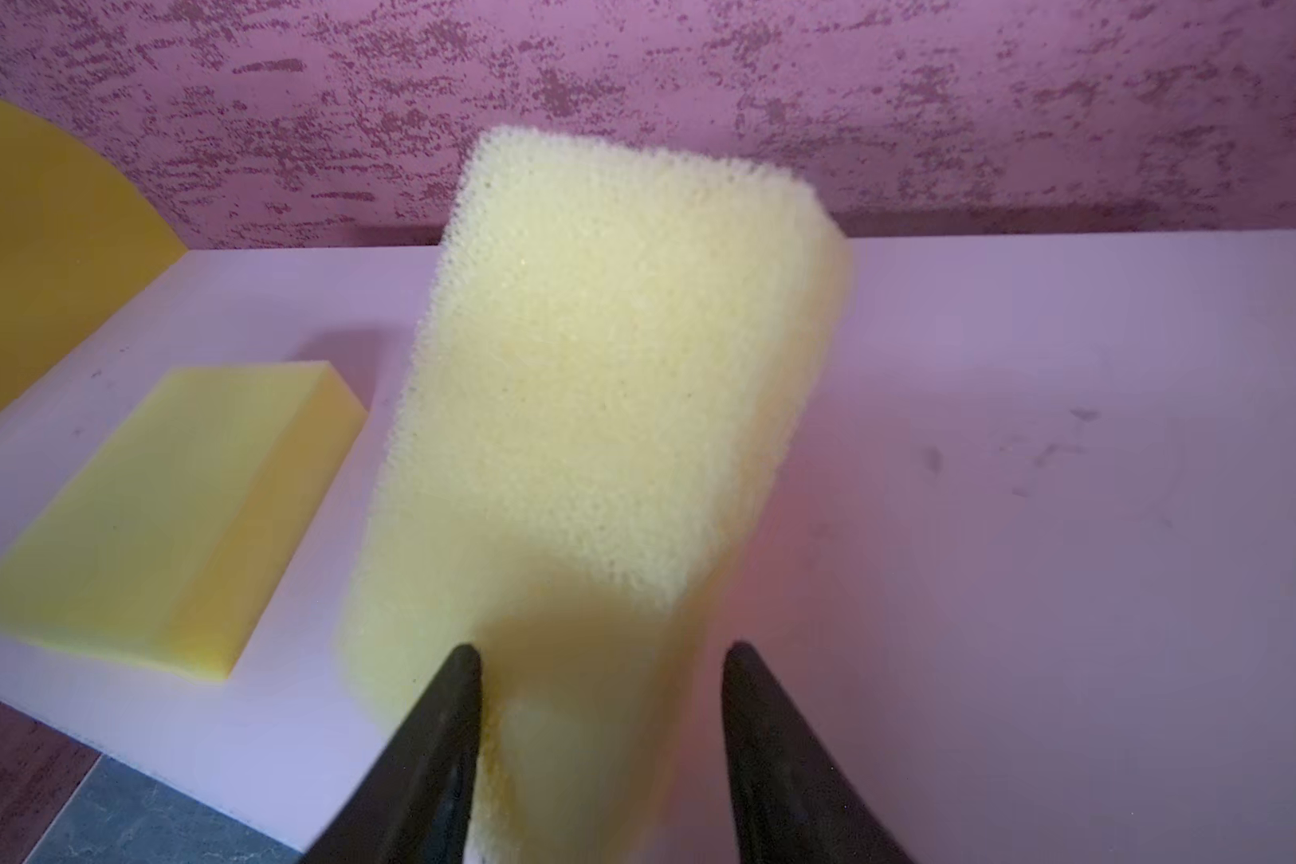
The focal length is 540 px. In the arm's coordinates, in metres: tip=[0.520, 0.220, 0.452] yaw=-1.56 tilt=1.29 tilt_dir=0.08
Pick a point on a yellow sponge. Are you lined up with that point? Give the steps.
Yellow sponge: at (609, 404)
Where the gripper would land, going straight down: (588, 679)
Gap right in the image ~ 0.012 m
Gap up in the image ~ 0.025 m
Image right, in the arm's axes = (cos(yaw), sin(yaw)) = (cos(-1.56), sin(-1.56)) = (0.011, -1.000)
Image up, in the arm's axes = (-sin(yaw), cos(yaw)) = (1.000, 0.011)
Move = gap right * image right + gap up * image up = 0.012 * (0.011, -1.000) + 0.025 * (1.000, 0.011) = (0.025, -0.012) m
Target = tip + move = (0.520, 0.220) + (0.025, -0.012) = (0.545, 0.208) m
Length of the move = sqrt(0.025**2 + (-0.012)**2) = 0.028 m
Lined up (within 0.02 m)? 0.028 >= 0.02, so no
